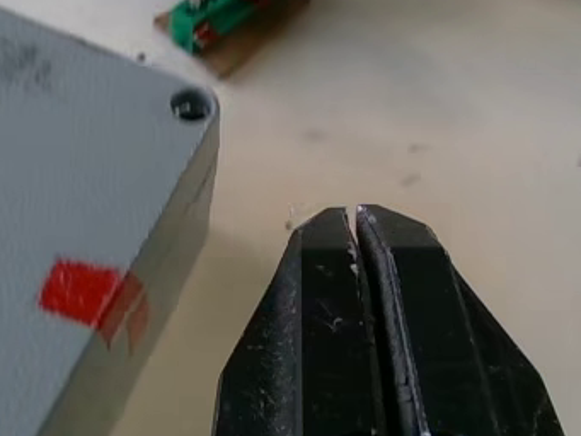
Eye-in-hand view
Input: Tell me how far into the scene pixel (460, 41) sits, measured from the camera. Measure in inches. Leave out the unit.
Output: 8.2
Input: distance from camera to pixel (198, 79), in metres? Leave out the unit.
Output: 0.188
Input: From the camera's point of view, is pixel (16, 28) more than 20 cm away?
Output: No
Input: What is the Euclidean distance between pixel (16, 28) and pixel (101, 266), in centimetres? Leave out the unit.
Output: 5.3
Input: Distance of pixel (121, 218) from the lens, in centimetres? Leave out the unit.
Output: 10.8
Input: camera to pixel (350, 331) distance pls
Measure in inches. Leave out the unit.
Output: 2.7
